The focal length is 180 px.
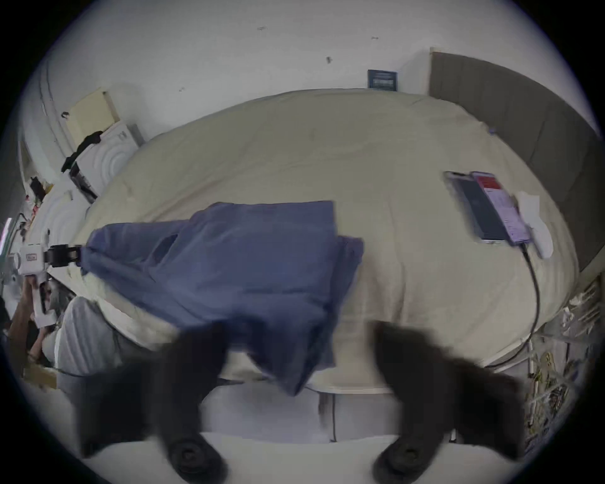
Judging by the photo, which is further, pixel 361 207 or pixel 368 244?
pixel 361 207

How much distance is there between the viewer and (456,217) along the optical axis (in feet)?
0.686

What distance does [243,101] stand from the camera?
0.677 meters

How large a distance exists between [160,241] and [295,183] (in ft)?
0.846

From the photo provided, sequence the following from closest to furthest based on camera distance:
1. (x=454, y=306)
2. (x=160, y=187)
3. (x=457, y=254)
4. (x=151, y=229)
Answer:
(x=454, y=306), (x=457, y=254), (x=151, y=229), (x=160, y=187)

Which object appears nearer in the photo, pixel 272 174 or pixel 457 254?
pixel 457 254

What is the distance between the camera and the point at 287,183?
284 millimetres

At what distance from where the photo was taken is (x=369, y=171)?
0.934 feet

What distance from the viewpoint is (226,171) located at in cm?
33.4

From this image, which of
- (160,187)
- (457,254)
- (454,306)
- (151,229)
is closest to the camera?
(454,306)

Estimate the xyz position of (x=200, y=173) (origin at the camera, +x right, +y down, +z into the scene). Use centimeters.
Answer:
(-23.7, -16.1, 35.3)

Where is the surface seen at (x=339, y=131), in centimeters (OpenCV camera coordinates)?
(9.4, -28.3, 39.8)

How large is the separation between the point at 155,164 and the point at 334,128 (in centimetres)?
67.3

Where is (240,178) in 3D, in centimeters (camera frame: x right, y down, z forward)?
(-11.5, -11.8, 30.9)

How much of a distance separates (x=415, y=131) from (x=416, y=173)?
252 millimetres

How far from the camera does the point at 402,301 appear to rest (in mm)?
163

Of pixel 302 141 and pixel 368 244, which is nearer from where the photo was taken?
pixel 368 244

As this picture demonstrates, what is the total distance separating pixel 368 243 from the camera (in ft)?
0.671

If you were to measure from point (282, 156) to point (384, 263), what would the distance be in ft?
0.932

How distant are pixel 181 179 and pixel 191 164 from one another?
0.078m

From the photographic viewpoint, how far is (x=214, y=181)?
0.319 metres

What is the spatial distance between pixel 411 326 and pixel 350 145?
1.171ft

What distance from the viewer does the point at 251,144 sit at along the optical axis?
407mm
